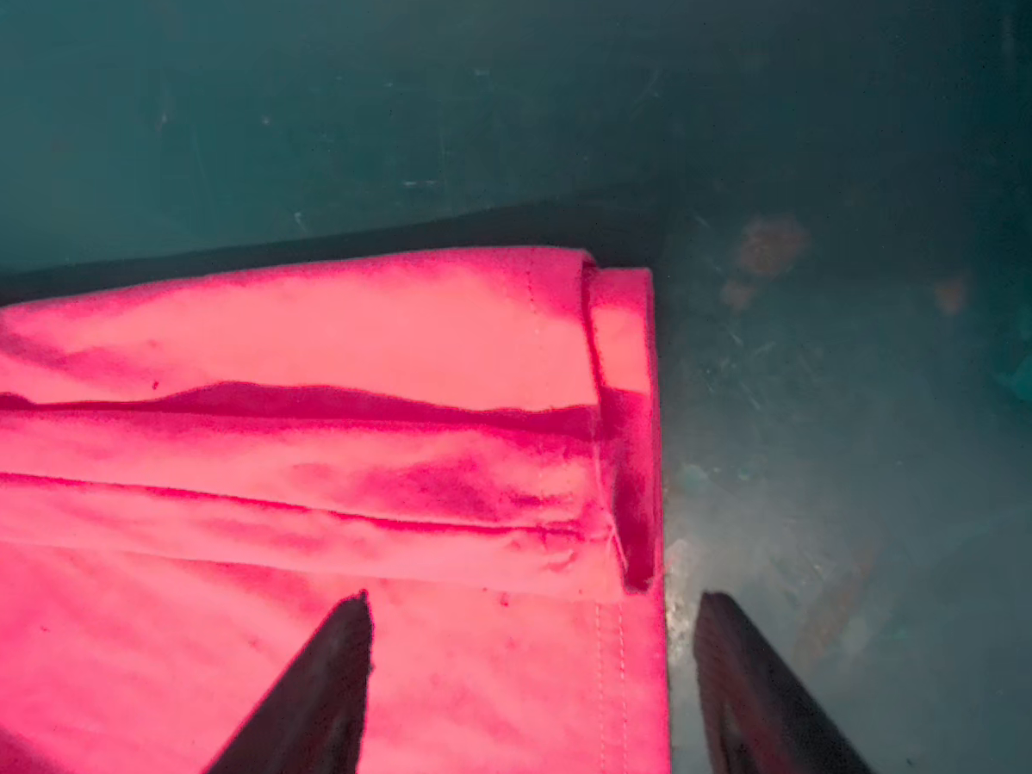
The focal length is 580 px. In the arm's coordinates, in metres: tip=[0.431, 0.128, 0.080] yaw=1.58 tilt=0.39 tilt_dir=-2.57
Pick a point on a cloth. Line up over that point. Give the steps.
Cloth: pixel (40, 518)
Where the gripper would land: (554, 513)
Offset right in the image ≈ -0.161 m
Offset up in the image ≈ -0.020 m
Image right, in the arm's axes = (cos(yaw), sin(yaw)) = (cos(1.58), sin(1.58)) = (-0.009, 1.000)
Image up, in the arm's axes = (-sin(yaw), cos(yaw)) = (-1.000, -0.009)
Move = offset right × image right + offset up × image up = -0.161 × (-0.009, 1.000) + (-0.020) × (-1.000, -0.009) = (0.021, -0.161) m
Target = tip + move = (0.431, 0.128) + (0.021, -0.161) = (0.452, -0.033) m
Length of the move = √(0.021² + (-0.161)²) = 0.162 m
Lined up already (within 0.02 m)? 0.162 ≥ 0.02, so no
